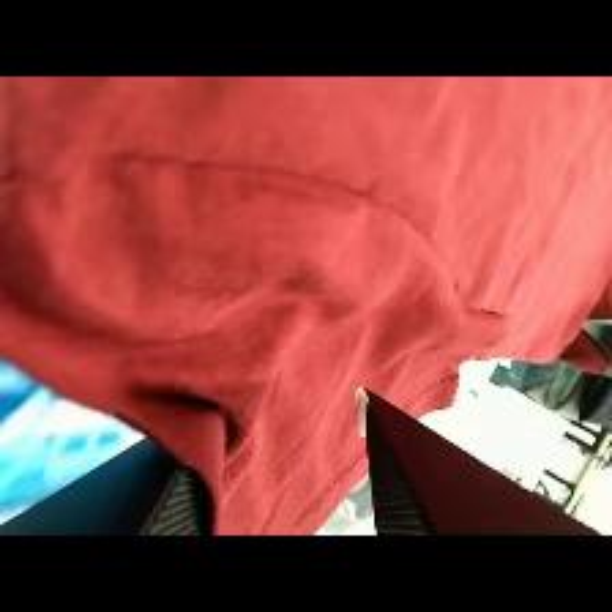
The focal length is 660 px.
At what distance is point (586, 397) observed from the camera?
75.2cm

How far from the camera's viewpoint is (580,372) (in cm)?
74.9
